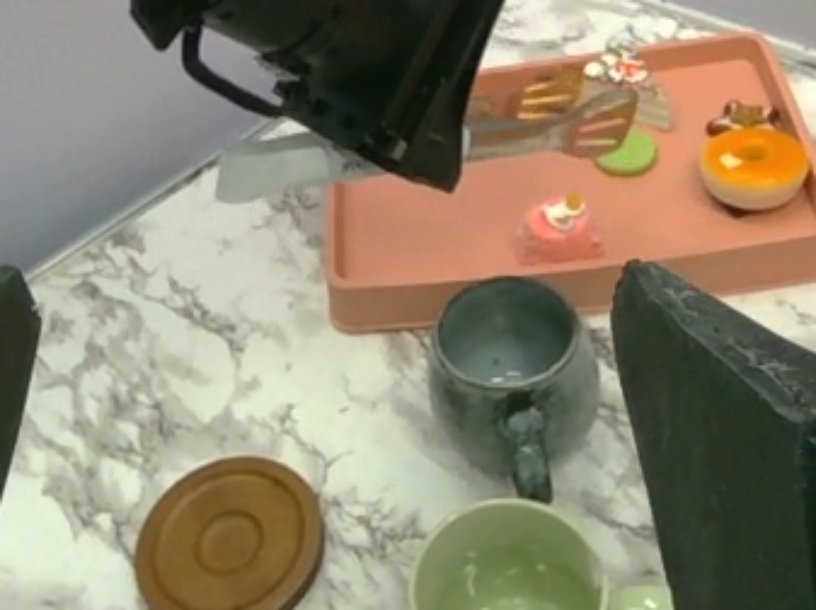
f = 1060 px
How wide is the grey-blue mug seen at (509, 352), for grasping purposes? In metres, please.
0.10 m
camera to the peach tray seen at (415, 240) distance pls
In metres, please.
0.74 m
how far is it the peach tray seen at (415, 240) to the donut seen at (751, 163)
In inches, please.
9 in
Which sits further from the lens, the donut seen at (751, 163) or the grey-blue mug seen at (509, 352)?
the donut
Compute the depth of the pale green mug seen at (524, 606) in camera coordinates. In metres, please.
0.51 m
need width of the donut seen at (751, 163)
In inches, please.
3 in
